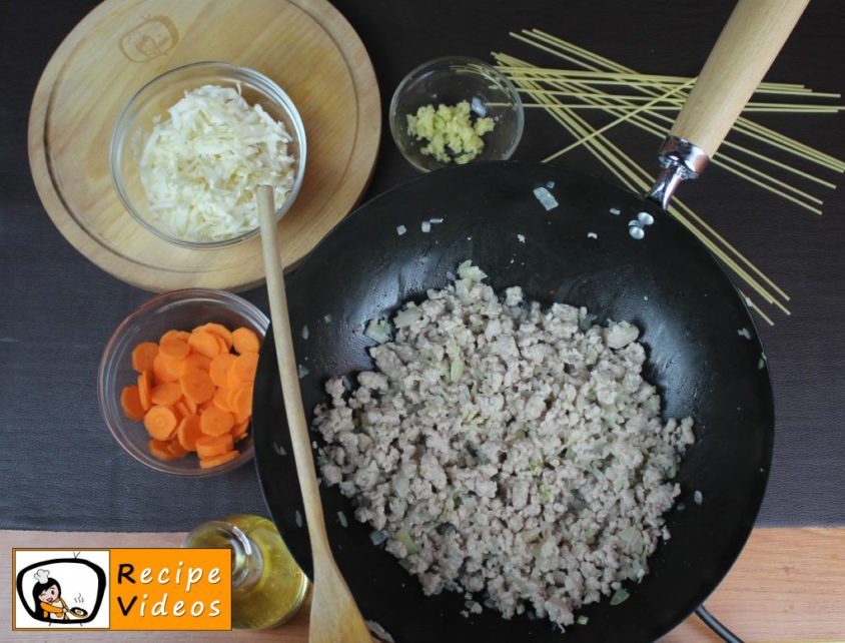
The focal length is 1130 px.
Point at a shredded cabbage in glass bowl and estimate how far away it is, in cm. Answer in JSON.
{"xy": [207, 152], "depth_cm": 76.0}
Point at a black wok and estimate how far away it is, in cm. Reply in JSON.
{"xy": [546, 275], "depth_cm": 75.2}
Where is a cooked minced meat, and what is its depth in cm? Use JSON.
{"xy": [507, 451], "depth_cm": 70.8}
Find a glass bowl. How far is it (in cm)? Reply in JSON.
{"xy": [159, 106], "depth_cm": 79.7}
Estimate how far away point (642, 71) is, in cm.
82.9
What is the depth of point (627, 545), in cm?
69.4
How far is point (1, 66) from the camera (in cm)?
83.0
